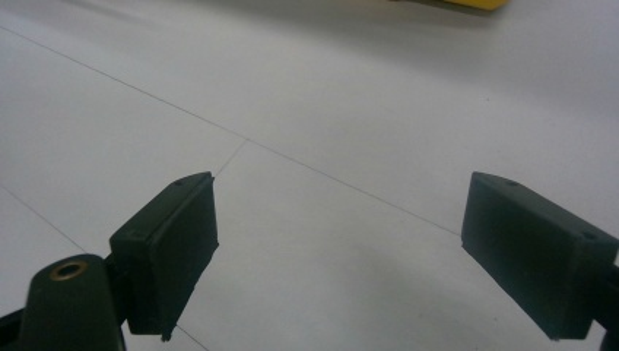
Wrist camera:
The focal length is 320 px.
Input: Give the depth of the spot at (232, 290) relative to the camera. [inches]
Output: 5.3 in
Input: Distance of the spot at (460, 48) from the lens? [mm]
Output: 204 mm
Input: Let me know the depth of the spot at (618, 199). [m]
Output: 0.142 m
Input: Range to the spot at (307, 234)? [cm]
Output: 14.6 cm
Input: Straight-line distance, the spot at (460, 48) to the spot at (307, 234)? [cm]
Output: 15.9 cm
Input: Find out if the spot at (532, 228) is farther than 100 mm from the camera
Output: nope
